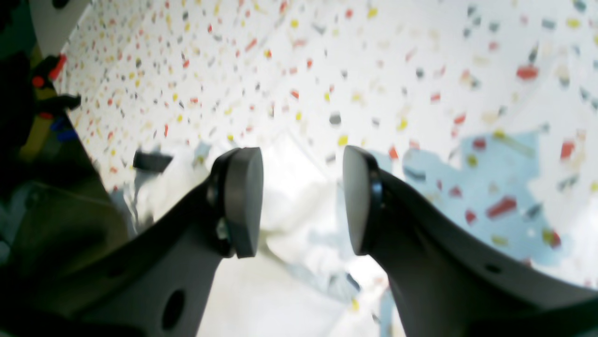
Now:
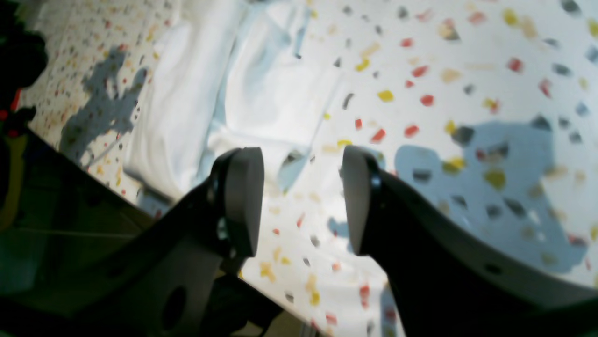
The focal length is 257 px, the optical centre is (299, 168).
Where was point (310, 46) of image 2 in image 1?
hidden
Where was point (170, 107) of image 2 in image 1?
hidden
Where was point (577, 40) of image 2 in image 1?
out of view
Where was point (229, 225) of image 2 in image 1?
on the gripper
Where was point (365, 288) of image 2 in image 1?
out of view
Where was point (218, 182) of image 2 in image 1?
on the gripper
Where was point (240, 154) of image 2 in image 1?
on the gripper
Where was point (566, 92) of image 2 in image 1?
out of view
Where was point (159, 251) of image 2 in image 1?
on the gripper
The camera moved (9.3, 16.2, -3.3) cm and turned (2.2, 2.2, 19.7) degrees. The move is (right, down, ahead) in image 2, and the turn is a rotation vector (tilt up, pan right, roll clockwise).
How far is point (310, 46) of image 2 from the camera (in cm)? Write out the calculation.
Match in image 1: hidden, so can't triangulate
Depth ≈ 23.4 cm
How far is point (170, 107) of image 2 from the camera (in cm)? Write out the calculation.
Match in image 1: hidden, so can't triangulate
Depth ≈ 29.0 cm
